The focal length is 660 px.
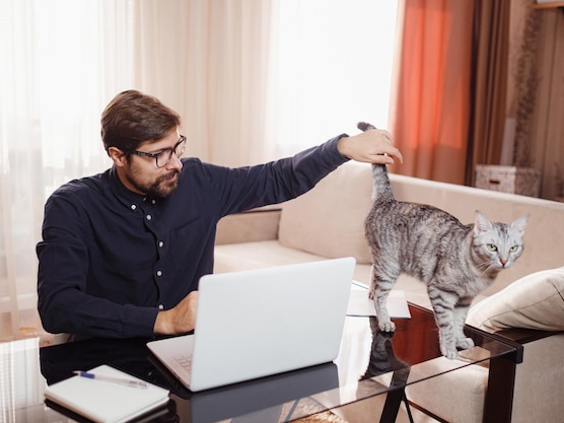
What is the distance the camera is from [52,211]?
5.11ft

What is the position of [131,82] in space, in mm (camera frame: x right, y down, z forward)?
(-757, -647, 3296)

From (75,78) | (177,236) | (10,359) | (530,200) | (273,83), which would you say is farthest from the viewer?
(273,83)

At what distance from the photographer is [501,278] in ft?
8.54

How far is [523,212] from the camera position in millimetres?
2561

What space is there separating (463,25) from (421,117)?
66cm

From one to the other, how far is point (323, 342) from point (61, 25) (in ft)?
7.86

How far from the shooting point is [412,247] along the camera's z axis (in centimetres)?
140

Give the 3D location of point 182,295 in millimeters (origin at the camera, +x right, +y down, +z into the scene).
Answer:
(-270, 228, 1774)

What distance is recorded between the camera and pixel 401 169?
4187 mm

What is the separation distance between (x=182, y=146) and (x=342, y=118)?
8.19 feet

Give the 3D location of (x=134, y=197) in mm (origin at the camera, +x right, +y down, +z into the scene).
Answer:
(-373, -36, 1660)

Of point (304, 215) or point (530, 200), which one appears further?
point (304, 215)

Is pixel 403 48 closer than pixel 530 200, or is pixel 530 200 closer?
pixel 530 200

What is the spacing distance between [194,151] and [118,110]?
79.4 inches

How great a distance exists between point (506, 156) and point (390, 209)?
142 inches

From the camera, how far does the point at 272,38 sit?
3.73 meters

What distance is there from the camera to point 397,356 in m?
1.33

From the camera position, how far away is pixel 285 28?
3.79m

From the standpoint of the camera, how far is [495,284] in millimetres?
2686

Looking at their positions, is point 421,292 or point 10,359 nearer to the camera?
point 10,359

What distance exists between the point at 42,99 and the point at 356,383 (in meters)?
2.41

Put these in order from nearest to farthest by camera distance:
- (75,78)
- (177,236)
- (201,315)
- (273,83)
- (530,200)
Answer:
(201,315) < (177,236) < (530,200) < (75,78) < (273,83)
